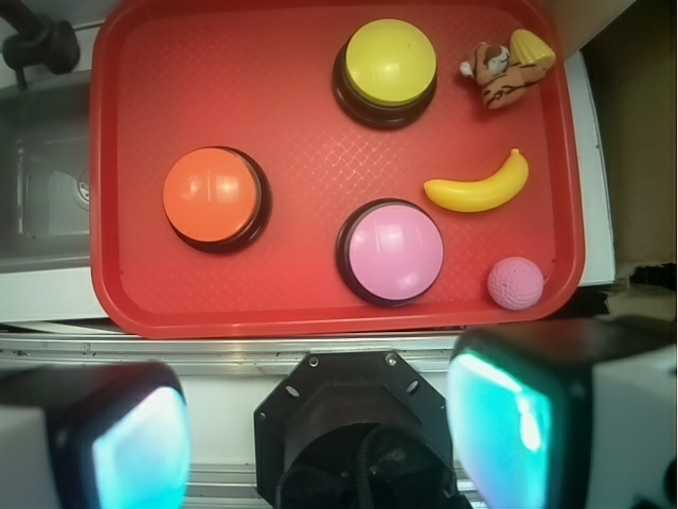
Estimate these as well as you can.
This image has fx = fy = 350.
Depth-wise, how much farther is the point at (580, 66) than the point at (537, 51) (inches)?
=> 2.1
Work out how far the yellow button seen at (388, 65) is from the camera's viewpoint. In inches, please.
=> 10.2
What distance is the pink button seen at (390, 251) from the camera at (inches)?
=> 10.3
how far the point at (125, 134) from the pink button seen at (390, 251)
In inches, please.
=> 9.7
